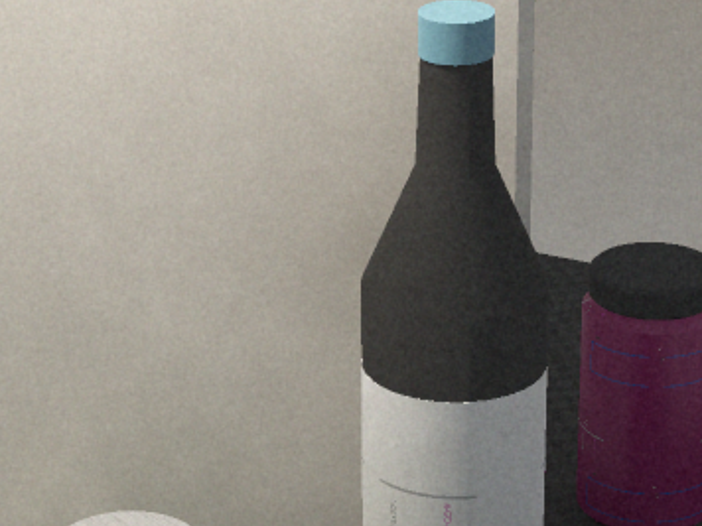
<question>Give the depth of the jar at (x=649, y=389) relative to the camera.</question>
<answer>121.6 cm</answer>
<question>Range to the bottle at (x=454, y=404)?</question>
<answer>105.1 cm</answer>
<question>Compute the depth of the spot at (x=105, y=129) in camera coordinates.</question>
<answer>107.6 cm</answer>
<question>I want to know how far the spot at (x=166, y=146) is from the camera.</question>
<answer>108.2 cm</answer>
<question>The spot at (x=20, y=263) from the spot at (x=421, y=503), distance?</question>
<answer>19.5 cm</answer>
<question>What is the direct line distance between the spot at (x=166, y=146) and the bottle at (x=454, y=404)?</question>
<answer>16.0 cm</answer>
<question>how far away is the spot at (x=44, y=229) from the camera in this shot</question>
<answer>109.1 cm</answer>
<question>Quick one: depth of the spot at (x=235, y=475)?</question>
<answer>114.7 cm</answer>
